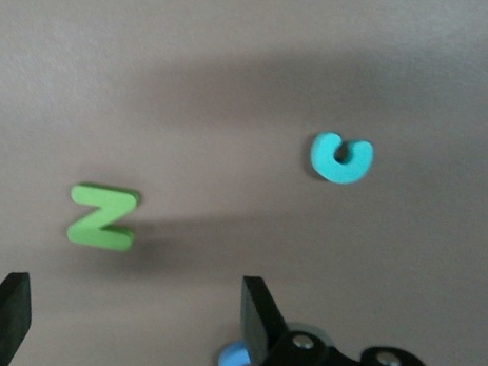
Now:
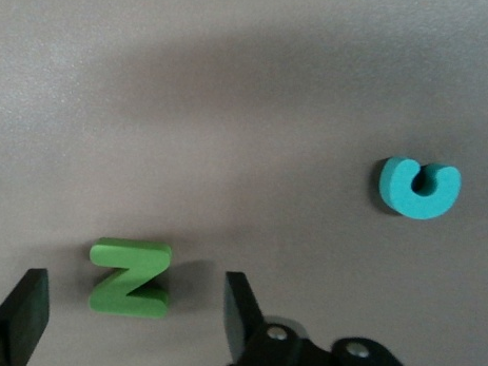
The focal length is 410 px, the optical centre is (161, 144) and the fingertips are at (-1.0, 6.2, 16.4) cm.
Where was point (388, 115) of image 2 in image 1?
[321, 97]
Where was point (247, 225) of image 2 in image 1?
[202, 181]
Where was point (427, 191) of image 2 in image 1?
[346, 161]
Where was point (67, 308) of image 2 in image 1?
[50, 239]
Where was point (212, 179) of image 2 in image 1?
[176, 145]
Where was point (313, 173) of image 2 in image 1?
[258, 142]
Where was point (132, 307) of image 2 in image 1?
[103, 238]
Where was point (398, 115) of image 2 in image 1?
[329, 98]
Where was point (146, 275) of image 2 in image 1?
[115, 213]
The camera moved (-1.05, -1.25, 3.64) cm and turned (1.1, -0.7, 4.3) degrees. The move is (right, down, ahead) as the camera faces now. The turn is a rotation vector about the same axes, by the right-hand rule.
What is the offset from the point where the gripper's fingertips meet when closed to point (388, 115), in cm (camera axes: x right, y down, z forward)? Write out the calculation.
In image 1: (321, 97)
Lens distortion: small
With the camera's turn undone = (321, 97) rotated by (-1.1, 0.7, -4.3) degrees = (323, 93)
Parallax in x = 323 - 388 = -65 px
Pixels from centre = 323 - 161 = 162 px
Depth = (focal length * move right - pixels from centre * move ahead) / parallax = (410 * (-1.05) - 162 * 3.64) / (-65) = (-430.5 - 589.68) / (-65) = -1020.18 / (-65) = 15.7 cm
Right of the camera = (x - centre x) * depth / focal length = (388 - 161) * 15.7 / 410 = 8.7 cm
Down from the camera = (y - centre y) * depth / focal length = (115 - 144) * 15.7 / 410 = -1.1 cm
From the fingertips = (right, down, depth) - fingertips = (8.7, -1.1, 15.7) - (-1.0, 6.2, 16.4) = (9.7, -7.3, -0.7) cm
Between the fingers? no
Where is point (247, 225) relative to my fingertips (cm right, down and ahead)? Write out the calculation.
In image 1: (202, 181)
Lens distortion: small
With the camera's turn undone = (202, 181) rotated by (-1.1, 0.7, -4.3) degrees = (210, 186)
Parallax in y = 186 - 225 = -39 px
Pixels from centre = 186 - 144 = 42 px
Depth = (focal length * move down - pixels from centre * move ahead) / parallax = (410 * (-1.25) - 42 * 3.64) / (-39) = (-512.5 - 152.88) / (-39) = -665.38 / (-39) = 17.1 cm
Right of the camera = (x - centre x) * depth / focal length = (247 - 161) * 17.1 / 410 = 3.6 cm
Down from the camera = (y - centre y) * depth / focal length = (225 - 144) * 17.1 / 410 = 3.4 cm
From the fingertips = (right, down, depth) - fingertips = (3.6, 3.4, 17.1) - (-1.0, 6.2, 16.4) = (4.6, -2.8, 0.7) cm
Between the fingers? no
